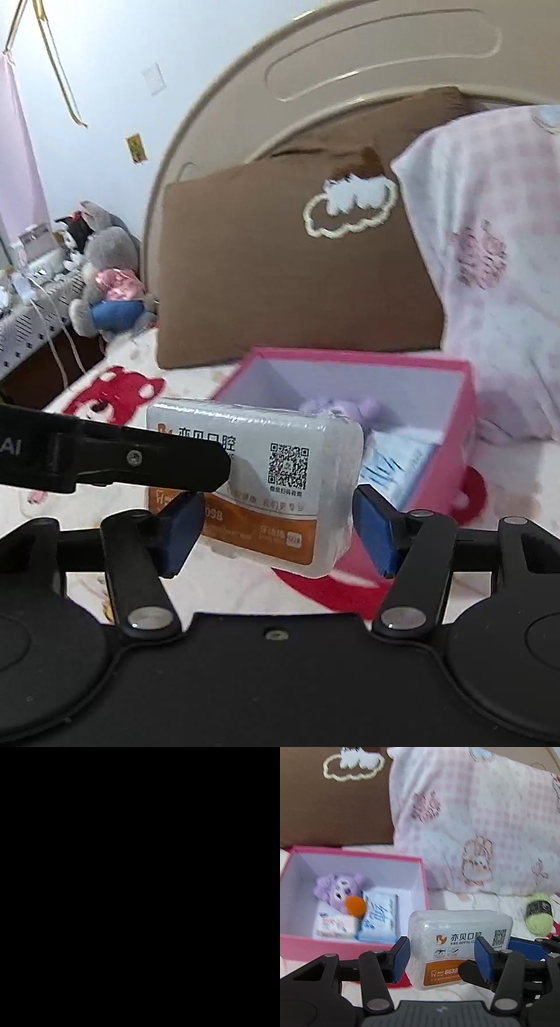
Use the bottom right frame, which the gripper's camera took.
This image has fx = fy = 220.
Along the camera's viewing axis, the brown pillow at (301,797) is 45.0 cm out.
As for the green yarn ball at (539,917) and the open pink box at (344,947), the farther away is the green yarn ball.
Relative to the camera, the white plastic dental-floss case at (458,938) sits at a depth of 14.7 cm.
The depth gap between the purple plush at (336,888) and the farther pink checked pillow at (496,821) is 6.9 cm.
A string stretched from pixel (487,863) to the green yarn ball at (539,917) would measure 20.0 cm.
